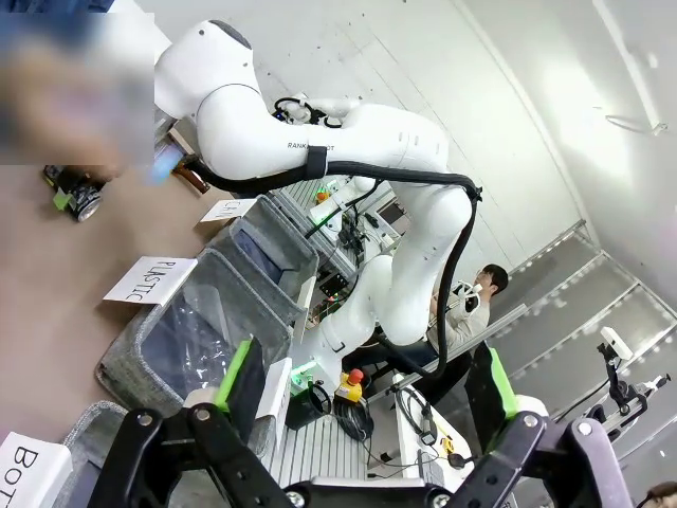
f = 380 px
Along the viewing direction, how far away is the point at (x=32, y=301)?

0.37 metres

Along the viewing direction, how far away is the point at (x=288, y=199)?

1.93 metres

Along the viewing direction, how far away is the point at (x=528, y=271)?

3.54 metres

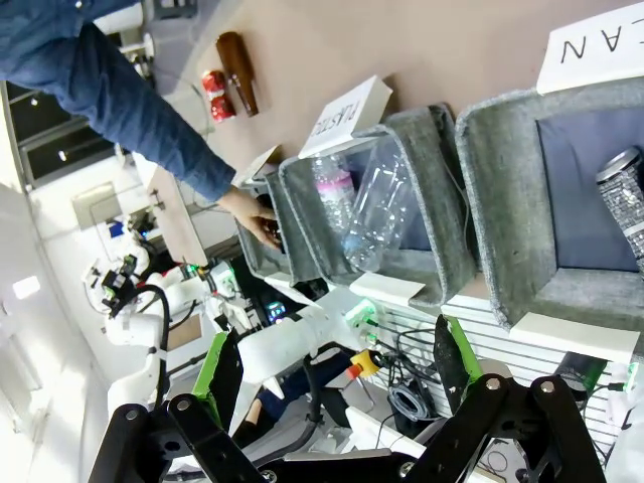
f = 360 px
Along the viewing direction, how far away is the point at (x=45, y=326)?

3.44 metres

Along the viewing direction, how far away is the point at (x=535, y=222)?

0.34 metres

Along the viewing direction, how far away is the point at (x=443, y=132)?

0.39 metres

